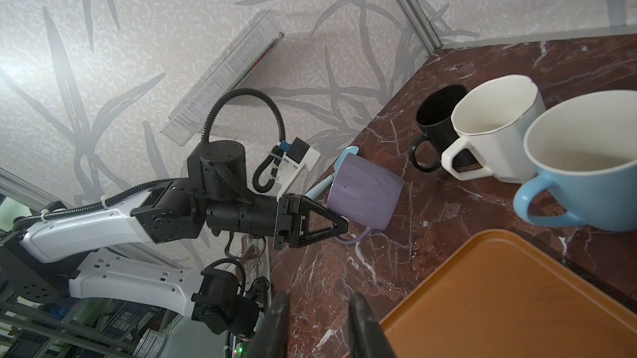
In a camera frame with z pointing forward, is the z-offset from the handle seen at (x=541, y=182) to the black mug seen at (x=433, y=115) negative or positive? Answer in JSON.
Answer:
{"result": "positive"}
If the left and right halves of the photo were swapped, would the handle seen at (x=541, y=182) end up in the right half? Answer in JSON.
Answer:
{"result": "no"}
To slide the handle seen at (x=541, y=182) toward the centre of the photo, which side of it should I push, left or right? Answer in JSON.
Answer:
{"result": "right"}
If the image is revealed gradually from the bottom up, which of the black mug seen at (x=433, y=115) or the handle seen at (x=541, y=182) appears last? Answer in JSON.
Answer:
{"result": "the black mug"}
